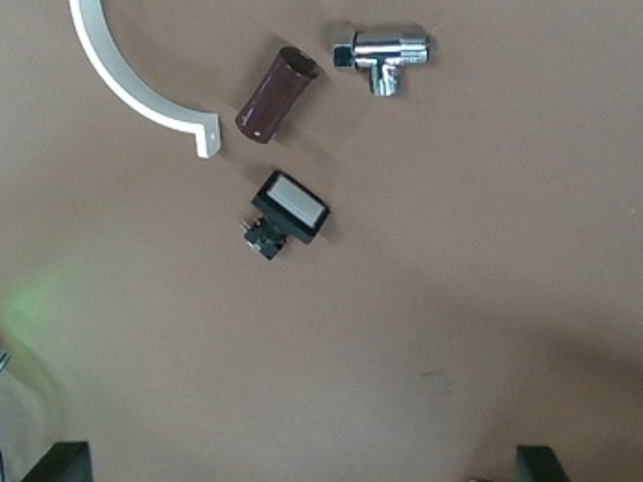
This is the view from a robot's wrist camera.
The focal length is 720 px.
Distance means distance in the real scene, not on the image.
**Question:** Next, the distance between point (316, 48) and point (507, 117).
**Answer:** approx. 0.130 m

**Question:** Depth estimate for point (610, 224), please.
**Answer:** approx. 0.464 m

**Question:** how much farther is point (407, 120) compared to point (636, 50)
**Answer:** approx. 0.062 m

**Question:** I need to know: is point (536, 133) nearer the camera than point (231, 477) is? (Y/N)
**Answer:** Y

**Question:** Find the distance between point (316, 48) and the camera.
**Answer:** approx. 0.460 m

**Question:** Is point (507, 117) more distant from the camera than 0.3 m? (Y/N)
**Answer:** Y

